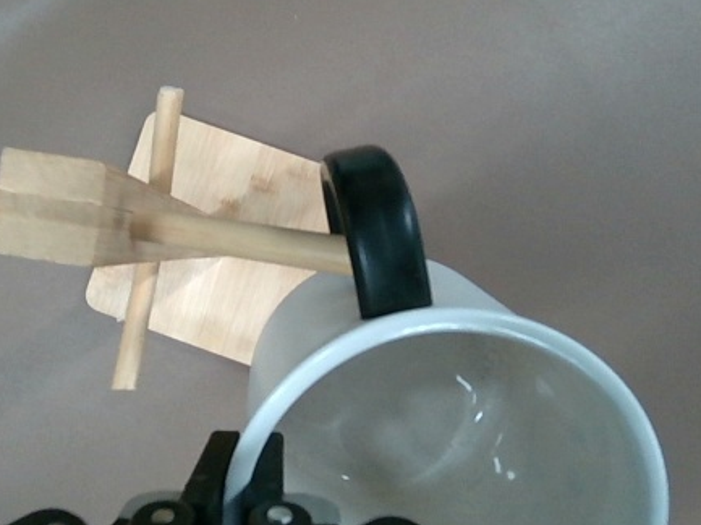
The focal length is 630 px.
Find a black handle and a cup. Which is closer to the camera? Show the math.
Black handle: at (369, 208), depth ≈ 14.1 cm
Cup: at (446, 414), depth ≈ 22.4 cm
Depths: 14.1 < 22.4
Closer: black handle
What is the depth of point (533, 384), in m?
0.195
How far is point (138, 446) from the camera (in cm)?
48.6
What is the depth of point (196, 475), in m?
0.138
